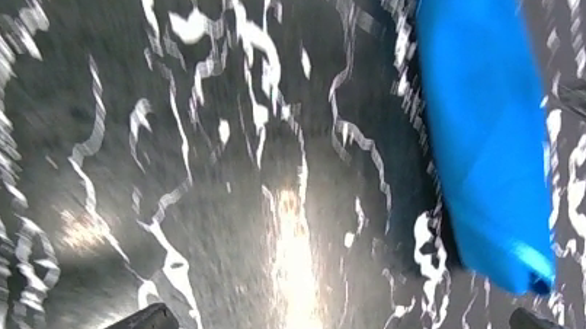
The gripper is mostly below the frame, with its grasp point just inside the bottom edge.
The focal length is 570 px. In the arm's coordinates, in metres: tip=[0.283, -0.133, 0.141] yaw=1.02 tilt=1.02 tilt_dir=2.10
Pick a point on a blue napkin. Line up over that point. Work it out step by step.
Blue napkin: pixel (483, 88)
Going straight down, the gripper lands at: (169, 283)
Error right in the image: about 0.162 m
Error up in the image: about 0.107 m
Image right, in the arm's axes = (cos(yaw), sin(yaw)) = (cos(1.02), sin(1.02)) = (0.523, 0.852)
Image up, in the arm's axes = (-sin(yaw), cos(yaw)) = (-0.852, 0.523)
Move = error right * image right + error up * image up = 0.162 * (0.523, 0.852) + 0.107 * (-0.852, 0.523) = (-0.006, 0.194) m
New position = tip + move = (0.283, -0.133) + (-0.006, 0.194) = (0.277, 0.061) m
Distance to move = sqrt((-0.006)^2 + 0.194^2) = 0.194 m
Lined up to begin with (within 0.02 m)? 0.194 >= 0.02, so no
